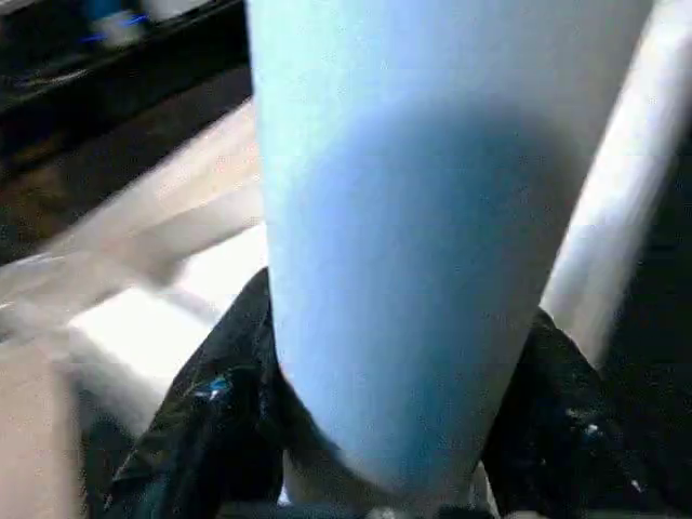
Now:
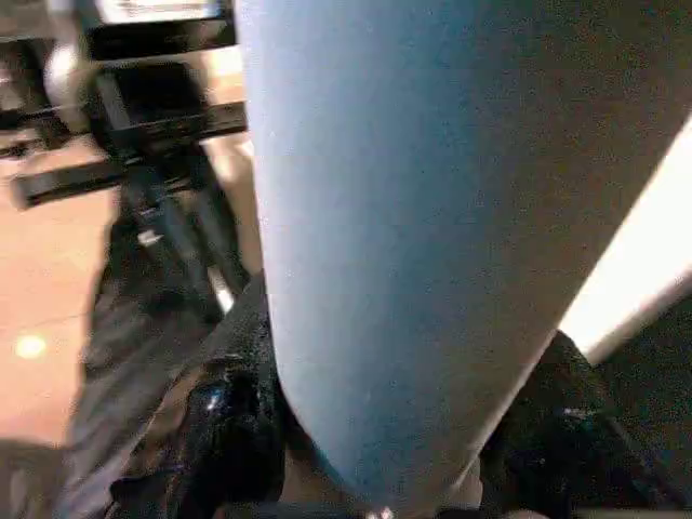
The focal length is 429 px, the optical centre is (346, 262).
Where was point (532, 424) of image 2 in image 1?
on the gripper
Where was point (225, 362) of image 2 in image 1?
on the gripper
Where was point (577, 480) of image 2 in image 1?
on the gripper
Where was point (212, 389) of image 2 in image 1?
on the gripper
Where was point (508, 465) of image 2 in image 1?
on the gripper
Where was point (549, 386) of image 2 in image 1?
on the gripper
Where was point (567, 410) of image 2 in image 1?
on the gripper
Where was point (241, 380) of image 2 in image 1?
on the gripper
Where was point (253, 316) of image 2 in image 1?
on the gripper
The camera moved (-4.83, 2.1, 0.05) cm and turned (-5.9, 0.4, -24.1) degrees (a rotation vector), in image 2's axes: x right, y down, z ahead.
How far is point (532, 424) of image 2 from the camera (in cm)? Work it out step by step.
Same point in image 1: it moves with the camera, so can't triangulate
Depth by eye ≈ 7.1 cm
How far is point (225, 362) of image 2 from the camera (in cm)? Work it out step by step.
Same point in image 1: it moves with the camera, so can't triangulate
Depth by eye ≈ 7.2 cm
